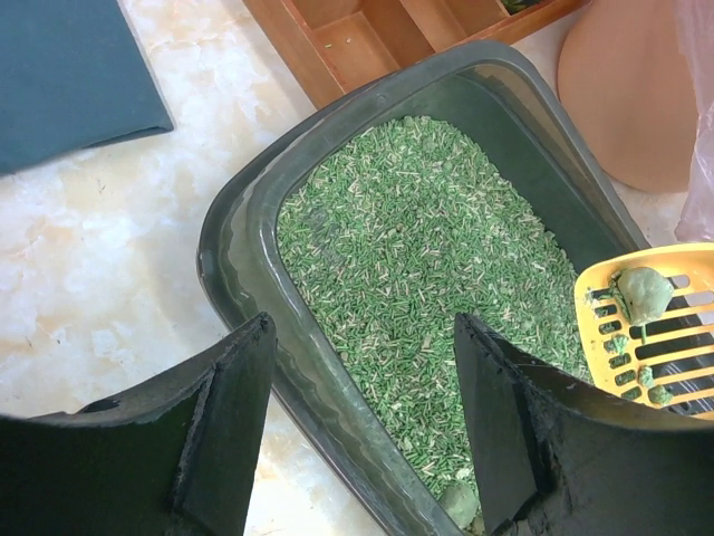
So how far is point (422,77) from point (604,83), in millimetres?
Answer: 216mm.
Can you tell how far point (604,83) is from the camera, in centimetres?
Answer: 36.3cm.
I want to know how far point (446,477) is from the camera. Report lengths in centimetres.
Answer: 27.5cm.
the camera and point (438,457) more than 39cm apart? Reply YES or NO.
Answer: NO.
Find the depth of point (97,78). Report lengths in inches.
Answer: 11.4in.
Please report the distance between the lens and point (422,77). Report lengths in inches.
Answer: 9.4in.
